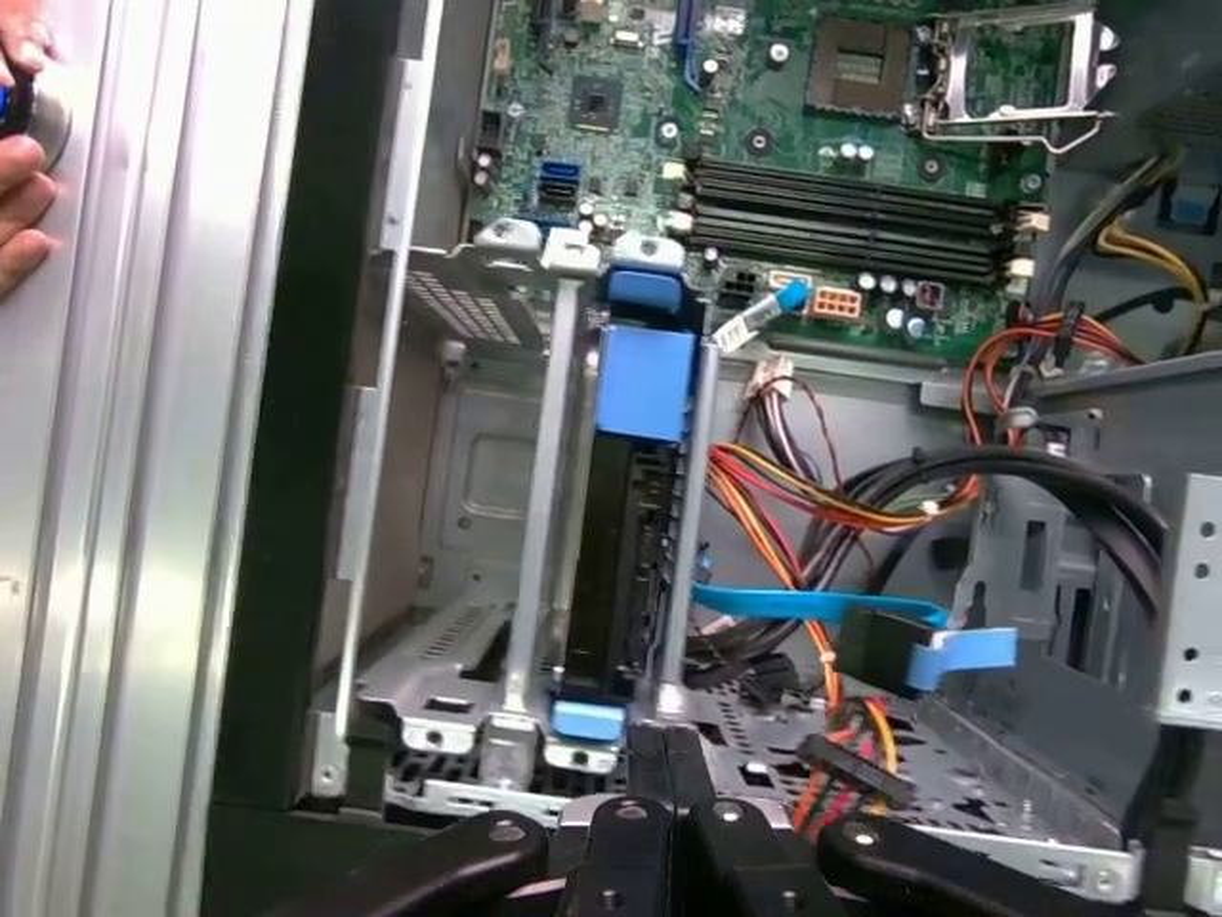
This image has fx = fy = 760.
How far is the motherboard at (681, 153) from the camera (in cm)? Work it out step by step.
Real size ≈ 24.4 cm
Edges: (479, 133), (1041, 191)
Size in the image = √((1041 - 479)² + (191 - 133)²) = 565 px
Distance = focal length × real size / size in the image = 760 × 24.4 / 565 = 32.8 cm
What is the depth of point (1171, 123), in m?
0.289
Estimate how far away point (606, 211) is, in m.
0.325
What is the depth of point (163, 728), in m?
0.340
